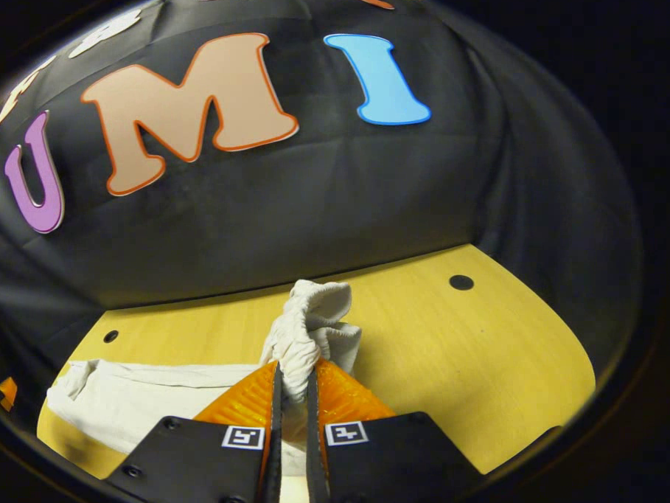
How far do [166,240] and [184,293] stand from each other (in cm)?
17.4

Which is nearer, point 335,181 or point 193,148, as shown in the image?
point 193,148

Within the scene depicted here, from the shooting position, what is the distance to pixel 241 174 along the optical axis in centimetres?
37.8

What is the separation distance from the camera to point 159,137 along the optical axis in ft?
0.927

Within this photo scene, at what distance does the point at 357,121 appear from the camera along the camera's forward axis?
396 millimetres

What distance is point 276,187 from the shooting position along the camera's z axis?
409 mm

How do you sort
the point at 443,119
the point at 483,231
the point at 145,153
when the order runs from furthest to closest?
the point at 483,231 → the point at 443,119 → the point at 145,153

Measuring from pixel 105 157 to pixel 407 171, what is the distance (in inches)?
24.51

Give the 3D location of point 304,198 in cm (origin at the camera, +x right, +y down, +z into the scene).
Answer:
(-5.4, -11.5, 43.3)

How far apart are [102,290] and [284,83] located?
0.714m

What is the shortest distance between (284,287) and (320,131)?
0.393 meters

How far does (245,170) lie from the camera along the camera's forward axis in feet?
1.236

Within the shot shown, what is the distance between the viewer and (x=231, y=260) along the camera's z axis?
1.521ft

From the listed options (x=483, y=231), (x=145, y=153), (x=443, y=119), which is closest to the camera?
(x=145, y=153)

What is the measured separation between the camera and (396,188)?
1.563 feet

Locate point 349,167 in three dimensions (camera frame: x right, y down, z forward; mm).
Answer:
(33, -184, 435)

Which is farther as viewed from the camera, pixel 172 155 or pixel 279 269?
pixel 279 269

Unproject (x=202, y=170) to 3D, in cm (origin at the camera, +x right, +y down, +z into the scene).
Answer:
(-22.8, -17.0, 34.8)

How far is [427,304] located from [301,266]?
11.35 inches

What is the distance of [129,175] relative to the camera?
0.288 metres

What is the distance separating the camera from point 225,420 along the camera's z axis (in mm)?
58

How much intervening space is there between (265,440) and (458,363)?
0.380 m

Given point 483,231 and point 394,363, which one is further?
point 483,231
